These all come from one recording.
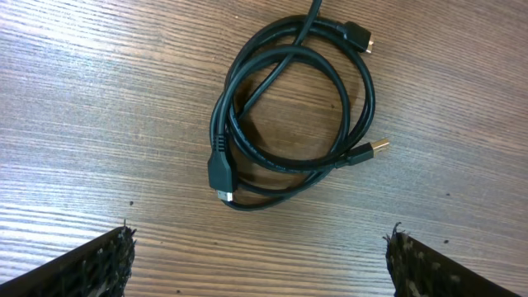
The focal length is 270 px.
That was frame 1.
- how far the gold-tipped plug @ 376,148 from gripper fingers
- 131 mm.
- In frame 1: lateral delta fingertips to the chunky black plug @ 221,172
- 29 mm left.
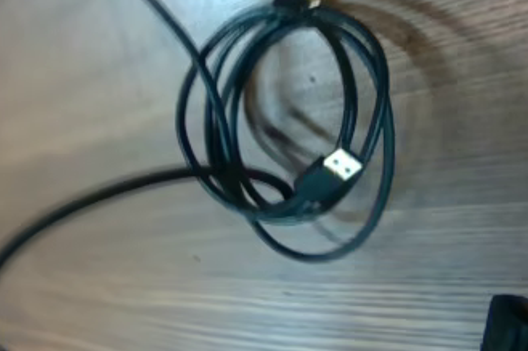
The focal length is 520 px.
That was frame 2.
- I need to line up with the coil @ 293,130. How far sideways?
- 26 mm right.
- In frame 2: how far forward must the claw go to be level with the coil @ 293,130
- 214 mm.
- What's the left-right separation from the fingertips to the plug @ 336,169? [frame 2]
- 50 mm right.
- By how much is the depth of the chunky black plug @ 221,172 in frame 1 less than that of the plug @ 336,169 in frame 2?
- 111 mm.
